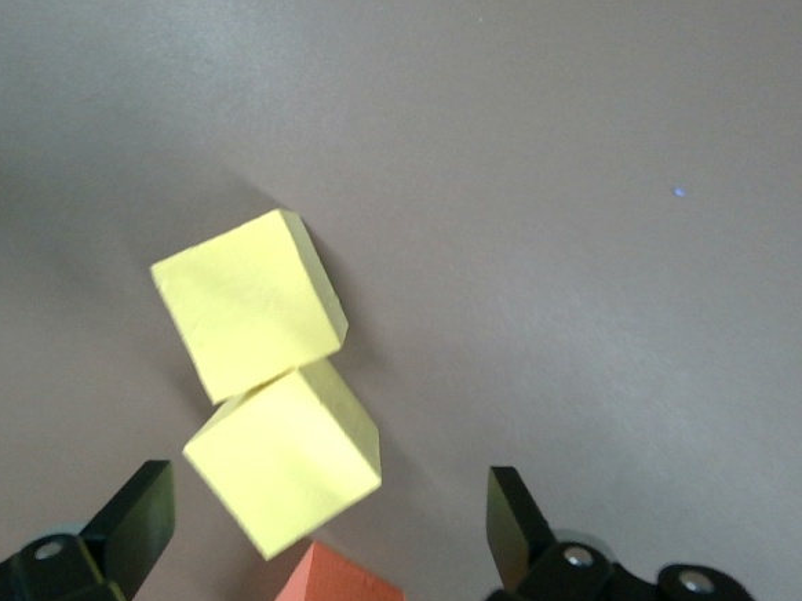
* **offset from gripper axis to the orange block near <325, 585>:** left 1.0 cm / down 9.3 cm
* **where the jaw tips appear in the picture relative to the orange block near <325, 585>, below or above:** above
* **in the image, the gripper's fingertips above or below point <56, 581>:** above
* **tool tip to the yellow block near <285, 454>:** 6.0 cm
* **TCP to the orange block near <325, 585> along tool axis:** 9.3 cm
